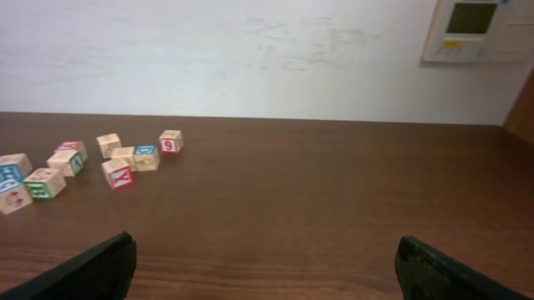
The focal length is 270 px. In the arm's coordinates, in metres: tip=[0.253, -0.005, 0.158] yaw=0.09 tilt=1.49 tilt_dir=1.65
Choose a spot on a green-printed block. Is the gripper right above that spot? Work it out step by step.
Green-printed block: pixel (39, 192)
Spot straight below the gripper: below the image
Gap right in the image ≈ -0.299 m
Gap up in the image ≈ 0.219 m
Image right, in the arm's axes = (cos(yaw), sin(yaw)) = (cos(0.09), sin(0.09)) = (0.996, 0.090)
Image up, in the arm's axes = (-sin(yaw), cos(yaw)) = (-0.090, 0.996)
Move = gap right * image right + gap up * image up = -0.299 * (0.996, 0.090) + 0.219 * (-0.090, 0.996) = (-0.318, 0.191) m
Goal = tip + move = (0.253, -0.005) + (-0.318, 0.191) = (-0.065, 0.186) m
Distance to move = sqrt((-0.318)^2 + 0.191^2) = 0.371 m
Lined up (within 0.02 m)? 0.371 >= 0.02, so no
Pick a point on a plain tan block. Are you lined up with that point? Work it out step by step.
Plain tan block: pixel (108, 141)
Spot straight below the gripper: below the image
Gap right in the image ≈ -0.258 m
Gap up in the image ≈ 0.333 m
Image right, in the arm's axes = (cos(yaw), sin(yaw)) = (cos(0.09), sin(0.09)) = (0.996, 0.090)
Image up, in the arm's axes = (-sin(yaw), cos(yaw)) = (-0.090, 0.996)
Move = gap right * image right + gap up * image up = -0.258 * (0.996, 0.090) + 0.333 * (-0.090, 0.996) = (-0.287, 0.308) m
Goal = tip + move = (0.253, -0.005) + (-0.287, 0.308) = (-0.034, 0.303) m
Distance to move = sqrt((-0.287)^2 + 0.308^2) = 0.421 m
Lined up (within 0.02 m)? 0.421 >= 0.02, so no
